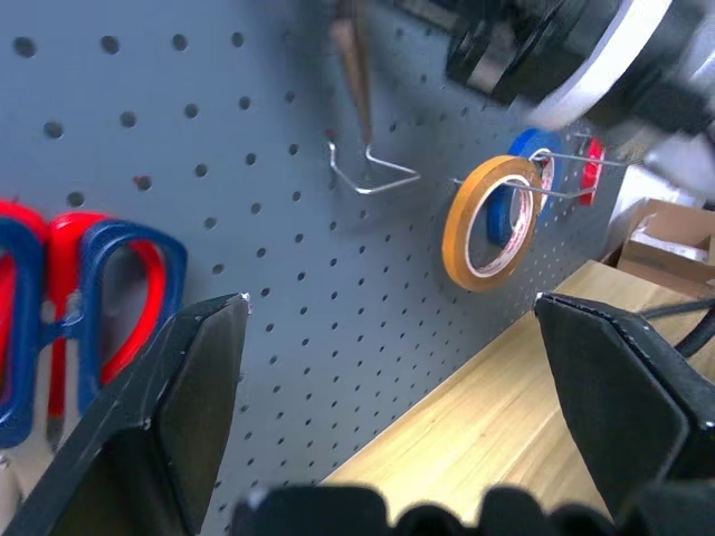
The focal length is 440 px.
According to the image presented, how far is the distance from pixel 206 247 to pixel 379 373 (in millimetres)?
203

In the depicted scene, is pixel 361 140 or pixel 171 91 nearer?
pixel 171 91

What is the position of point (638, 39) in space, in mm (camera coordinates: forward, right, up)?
(115, 75, 61)

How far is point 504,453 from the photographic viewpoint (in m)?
0.384

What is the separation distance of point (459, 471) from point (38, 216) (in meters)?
0.348

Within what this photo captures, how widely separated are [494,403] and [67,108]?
410mm

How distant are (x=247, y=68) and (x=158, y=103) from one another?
40 millimetres

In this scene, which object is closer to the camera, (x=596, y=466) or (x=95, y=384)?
(x=596, y=466)

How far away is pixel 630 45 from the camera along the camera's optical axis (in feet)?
0.382

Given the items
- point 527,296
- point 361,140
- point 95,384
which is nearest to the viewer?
point 95,384

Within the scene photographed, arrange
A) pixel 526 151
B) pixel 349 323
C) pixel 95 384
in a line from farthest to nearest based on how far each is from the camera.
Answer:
1. pixel 526 151
2. pixel 349 323
3. pixel 95 384

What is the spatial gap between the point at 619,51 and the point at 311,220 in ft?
0.515

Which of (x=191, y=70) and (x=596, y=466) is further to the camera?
(x=191, y=70)

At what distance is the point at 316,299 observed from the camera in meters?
0.267

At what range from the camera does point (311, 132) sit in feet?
0.707

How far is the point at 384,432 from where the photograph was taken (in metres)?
0.398

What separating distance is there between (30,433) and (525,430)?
1.248 feet

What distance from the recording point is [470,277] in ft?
1.070

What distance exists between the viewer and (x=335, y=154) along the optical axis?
0.231 m

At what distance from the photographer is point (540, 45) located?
4.93 inches

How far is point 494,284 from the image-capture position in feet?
1.187

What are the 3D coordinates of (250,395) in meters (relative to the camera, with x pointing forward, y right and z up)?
(0.261, -0.062, -0.074)

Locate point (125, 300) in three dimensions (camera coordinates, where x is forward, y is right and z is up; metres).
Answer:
(0.176, -0.092, -0.012)
